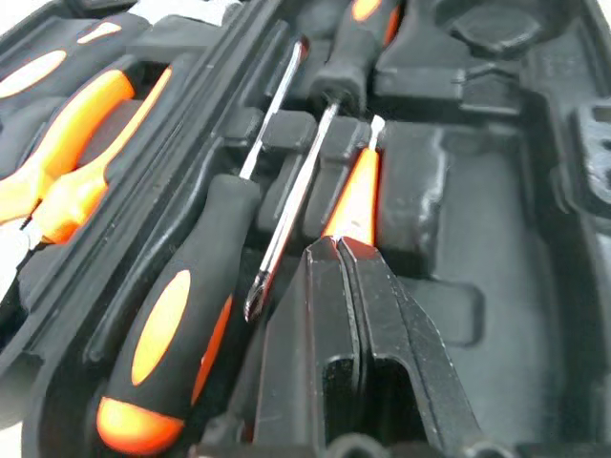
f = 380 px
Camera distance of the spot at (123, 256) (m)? 0.106 m.
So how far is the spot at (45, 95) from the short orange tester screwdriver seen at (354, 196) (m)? 0.145 m.
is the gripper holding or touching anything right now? hard to be sure, but its tips are together right by the slim orange tool
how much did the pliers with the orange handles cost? i can't tell the price of the pliers from a photo.
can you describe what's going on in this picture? a black gripper is reaching into a black molded tool case. the case holds black and orange screwdrivers, a slim orange tool with a metal tip, and orange-handled pliers on the left. the section on the right is mostly empty.
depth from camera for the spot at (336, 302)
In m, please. 0.086 m.
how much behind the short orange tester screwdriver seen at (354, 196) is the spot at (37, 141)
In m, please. 0.029 m.
